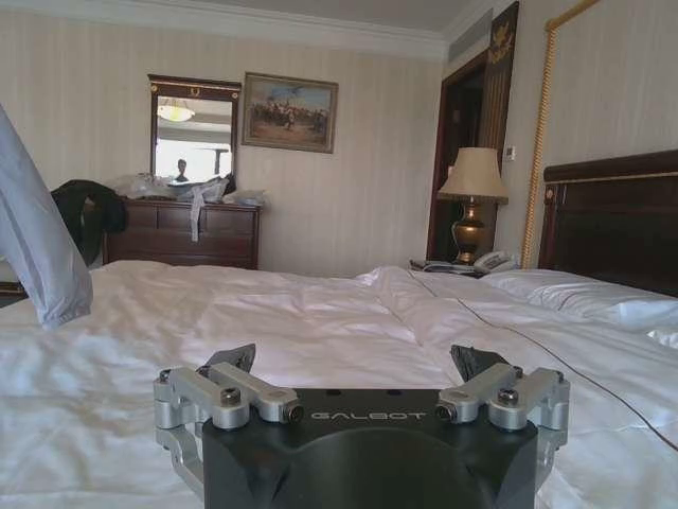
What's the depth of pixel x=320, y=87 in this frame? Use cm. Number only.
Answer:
366.7
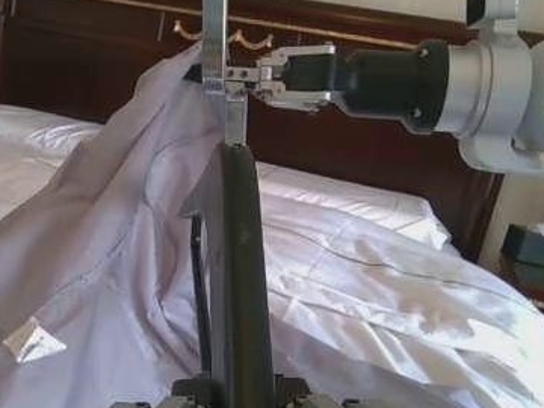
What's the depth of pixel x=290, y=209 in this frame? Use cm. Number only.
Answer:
125.4
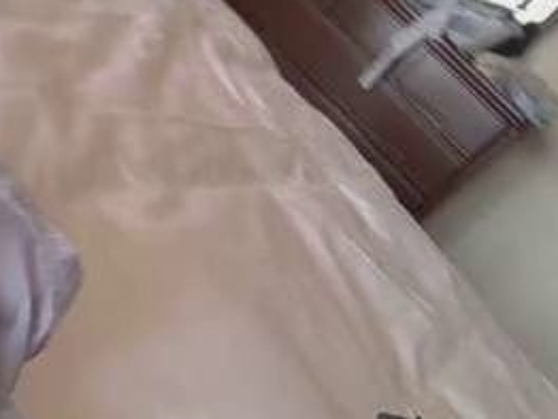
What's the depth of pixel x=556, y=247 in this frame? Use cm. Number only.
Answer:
334.4
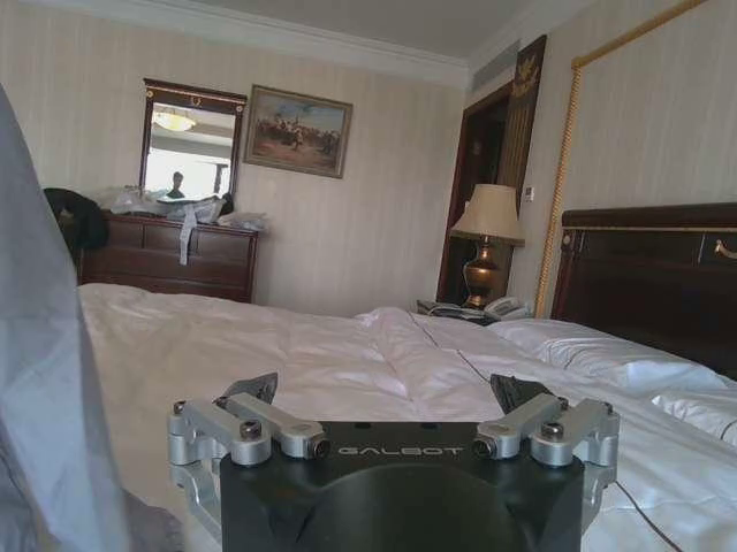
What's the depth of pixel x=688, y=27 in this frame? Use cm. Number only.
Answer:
170.3
